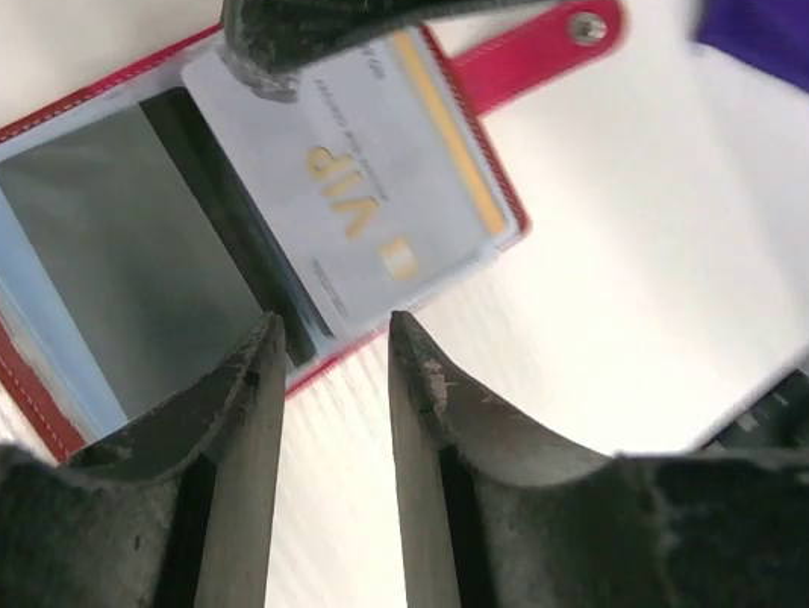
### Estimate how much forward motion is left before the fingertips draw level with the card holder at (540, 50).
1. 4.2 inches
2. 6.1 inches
1. 4.2 inches

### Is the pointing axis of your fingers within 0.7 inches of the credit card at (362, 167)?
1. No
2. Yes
2. Yes

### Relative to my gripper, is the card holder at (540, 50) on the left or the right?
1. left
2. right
2. right

